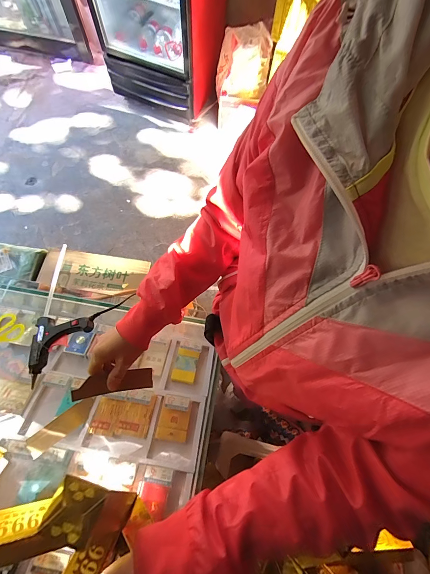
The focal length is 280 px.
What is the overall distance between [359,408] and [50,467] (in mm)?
583

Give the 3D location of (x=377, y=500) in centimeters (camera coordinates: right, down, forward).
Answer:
(14.4, 18.9, 24.9)

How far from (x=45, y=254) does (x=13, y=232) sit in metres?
0.849

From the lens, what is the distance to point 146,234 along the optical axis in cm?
148.8

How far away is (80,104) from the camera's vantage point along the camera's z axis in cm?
166.1

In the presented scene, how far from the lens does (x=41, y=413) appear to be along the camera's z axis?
0.599 m

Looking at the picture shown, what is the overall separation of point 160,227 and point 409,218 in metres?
1.409

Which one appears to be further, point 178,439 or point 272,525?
point 178,439

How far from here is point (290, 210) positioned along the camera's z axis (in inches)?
9.68

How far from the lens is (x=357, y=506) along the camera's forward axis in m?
0.258

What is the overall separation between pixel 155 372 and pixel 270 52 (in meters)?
1.658

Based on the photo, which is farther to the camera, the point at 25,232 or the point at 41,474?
the point at 25,232

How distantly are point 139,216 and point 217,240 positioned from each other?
3.965 feet

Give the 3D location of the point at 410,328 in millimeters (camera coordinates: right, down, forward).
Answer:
(130, 27, 187)

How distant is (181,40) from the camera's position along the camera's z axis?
1496mm

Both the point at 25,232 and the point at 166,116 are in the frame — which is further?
the point at 166,116

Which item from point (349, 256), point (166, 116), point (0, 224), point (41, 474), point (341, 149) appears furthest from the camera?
point (166, 116)

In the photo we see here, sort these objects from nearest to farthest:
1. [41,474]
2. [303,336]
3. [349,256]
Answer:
[349,256] < [303,336] < [41,474]

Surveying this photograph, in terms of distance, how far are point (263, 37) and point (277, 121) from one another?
162.8 cm

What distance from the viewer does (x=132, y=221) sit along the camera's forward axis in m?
1.497

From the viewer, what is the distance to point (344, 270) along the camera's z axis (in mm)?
215

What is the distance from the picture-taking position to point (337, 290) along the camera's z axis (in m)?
0.219

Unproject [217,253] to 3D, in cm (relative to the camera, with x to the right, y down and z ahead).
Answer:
(0.3, -5.0, 41.4)
